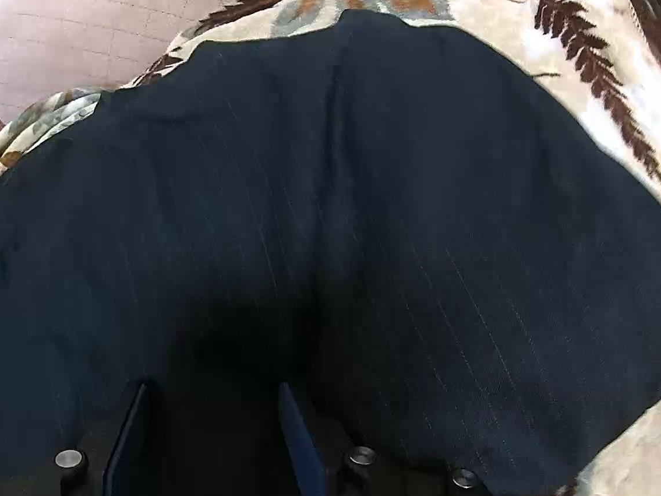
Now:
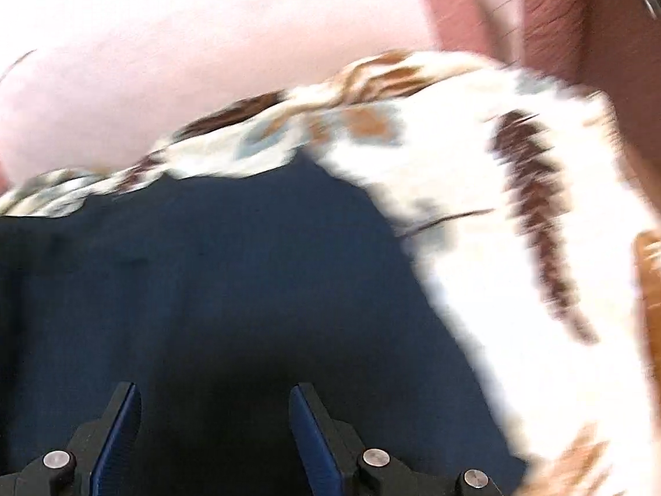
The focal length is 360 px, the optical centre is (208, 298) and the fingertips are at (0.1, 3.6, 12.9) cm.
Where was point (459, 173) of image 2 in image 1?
[515, 43]
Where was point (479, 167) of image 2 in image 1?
[532, 39]
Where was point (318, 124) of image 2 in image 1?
out of view
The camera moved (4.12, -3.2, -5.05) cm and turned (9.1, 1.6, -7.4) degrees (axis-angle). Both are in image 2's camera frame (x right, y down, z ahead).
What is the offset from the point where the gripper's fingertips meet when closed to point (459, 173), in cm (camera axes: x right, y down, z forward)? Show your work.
In image 1: (515, 43)
Lens distortion: too large to triangulate
Depth ≈ 20.4 cm
Right of the camera ≈ 18.2 cm
Down from the camera ≈ -9.0 cm
Offset = (right, down, depth) - fingertips = (18.2, -9.0, 20.4) - (0.1, 3.6, 12.9) = (18.1, -12.6, 7.5) cm
Would the fingertips close on that exact spot? no
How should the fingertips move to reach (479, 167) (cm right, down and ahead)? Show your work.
In image 1: (532, 39)
Lens distortion: too large to triangulate
Depth ≈ 19.8 cm
Right of the camera ≈ 20.1 cm
Down from the camera ≈ -9.7 cm
Offset = (right, down, depth) - fingertips = (20.1, -9.7, 19.8) - (0.1, 3.6, 12.9) = (20.0, -13.3, 6.9) cm
Would the fingertips close on that exact spot? no
